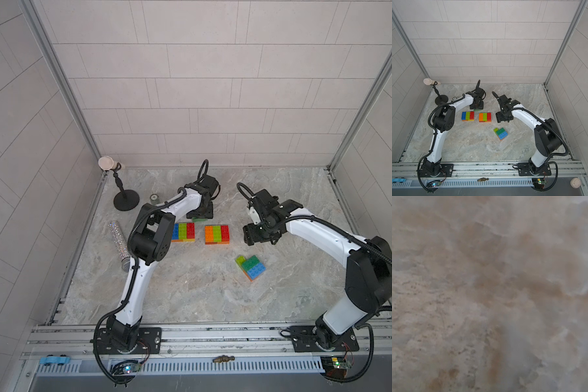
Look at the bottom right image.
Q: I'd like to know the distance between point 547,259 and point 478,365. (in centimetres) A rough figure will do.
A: ~4 centimetres
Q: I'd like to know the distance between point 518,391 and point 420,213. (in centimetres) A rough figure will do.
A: ~7 centimetres
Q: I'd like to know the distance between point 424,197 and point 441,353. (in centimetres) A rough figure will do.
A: ~5 centimetres
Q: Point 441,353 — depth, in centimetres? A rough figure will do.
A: ~9 centimetres
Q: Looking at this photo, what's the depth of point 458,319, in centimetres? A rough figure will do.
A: ~9 centimetres
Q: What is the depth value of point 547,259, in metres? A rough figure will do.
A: ~0.09 metres
